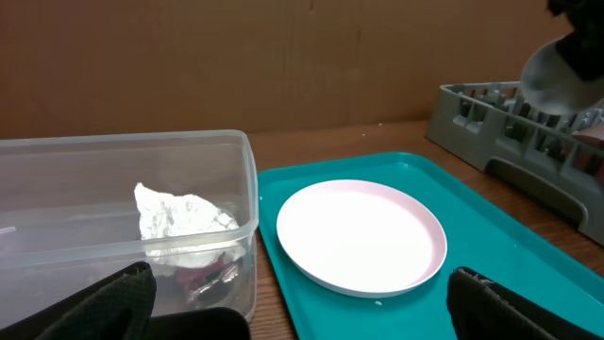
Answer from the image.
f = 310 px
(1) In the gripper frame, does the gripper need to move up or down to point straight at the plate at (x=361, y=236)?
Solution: Down
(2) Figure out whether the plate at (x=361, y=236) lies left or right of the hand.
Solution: Right
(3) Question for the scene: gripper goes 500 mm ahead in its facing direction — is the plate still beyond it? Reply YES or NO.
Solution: NO
